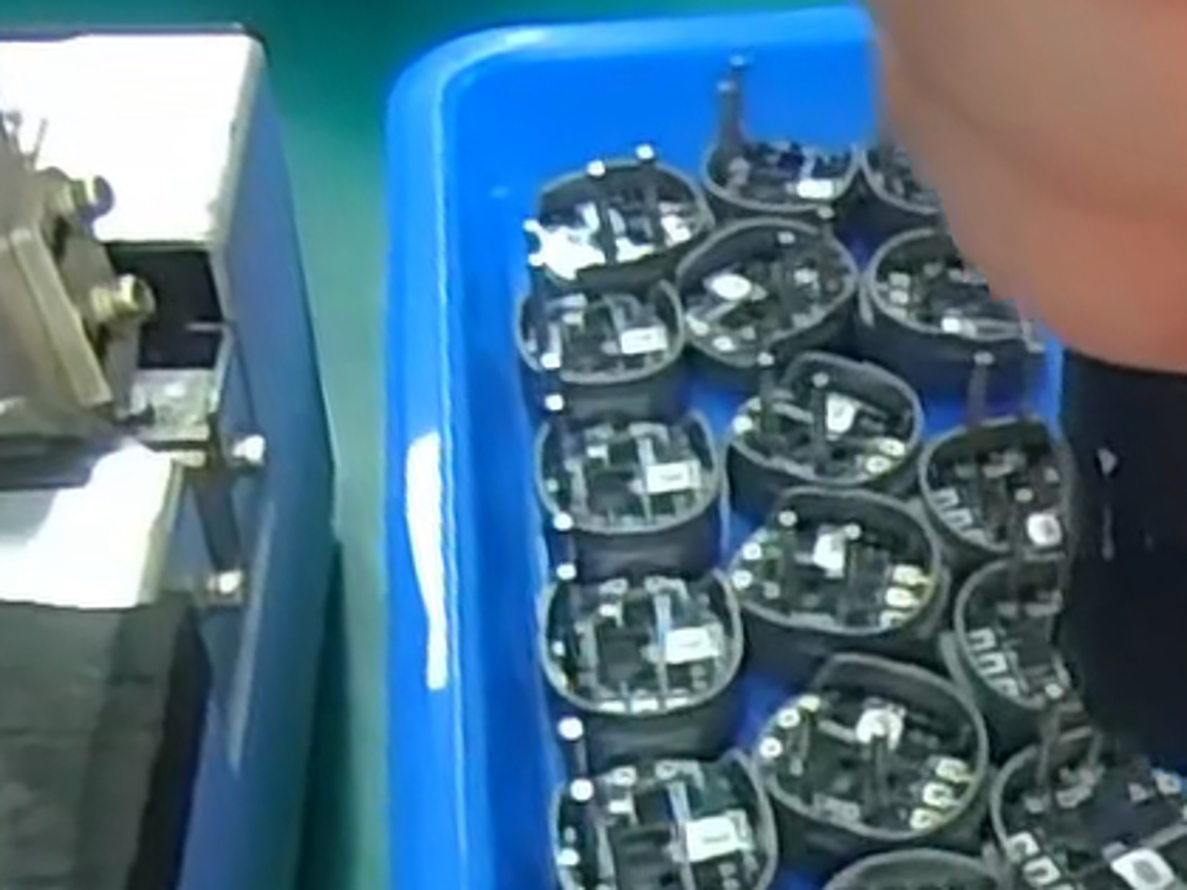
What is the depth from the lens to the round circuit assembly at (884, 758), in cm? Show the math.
Opposite edges: (750, 756), (989, 756)
True span across the view ~ 2.9 cm
Span in pixels = 989 - 750 = 239 px
Focal length ~ 1860 px
Depth = focal length * true span / span in pixels = 1860 * 2.9 / 239 = 22.6 cm
